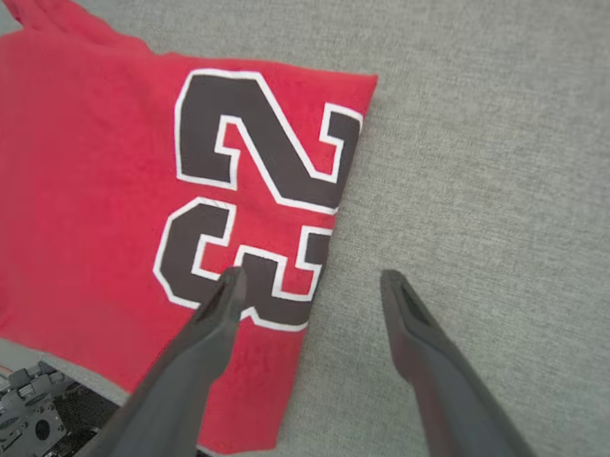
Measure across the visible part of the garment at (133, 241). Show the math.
Real size ≈ 15.3 cm
Endpoints: (97, 372), (184, 56)
Size in the image = √((184 - 97)² + (372 - 56)²) = 328 px
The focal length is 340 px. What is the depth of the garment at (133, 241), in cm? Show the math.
Depth = focal length × real size / size in the image = 340 × 15.3 / 328 = 15.9 cm
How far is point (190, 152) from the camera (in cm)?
13.5
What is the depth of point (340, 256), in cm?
14.9
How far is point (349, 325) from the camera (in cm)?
14.7
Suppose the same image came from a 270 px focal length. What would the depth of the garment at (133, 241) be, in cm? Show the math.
Depth = focal length × real size / size in the image = 270 × 15.3 / 328 = 12.6 cm
